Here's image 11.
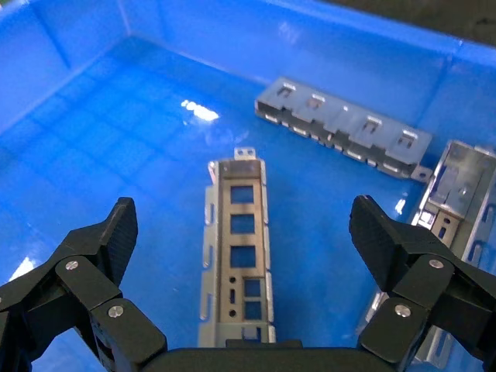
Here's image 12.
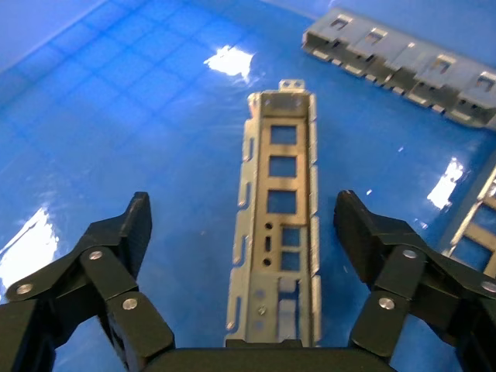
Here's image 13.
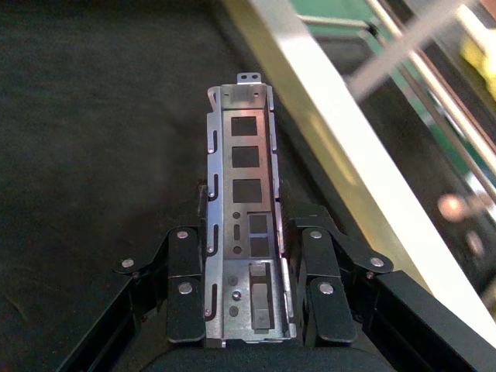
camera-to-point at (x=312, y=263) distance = 0.11 metres
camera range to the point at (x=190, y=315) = 0.08 metres
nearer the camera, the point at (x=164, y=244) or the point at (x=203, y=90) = The point at (x=164, y=244)
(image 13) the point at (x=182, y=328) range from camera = 0.08 metres
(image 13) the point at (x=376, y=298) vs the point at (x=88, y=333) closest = The point at (x=88, y=333)
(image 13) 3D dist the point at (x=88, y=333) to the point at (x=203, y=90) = 0.24 metres
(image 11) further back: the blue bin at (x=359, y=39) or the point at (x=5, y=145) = The point at (x=5, y=145)
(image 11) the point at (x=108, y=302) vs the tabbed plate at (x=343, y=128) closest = The point at (x=108, y=302)
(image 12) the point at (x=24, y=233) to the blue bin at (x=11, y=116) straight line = 0.09 metres
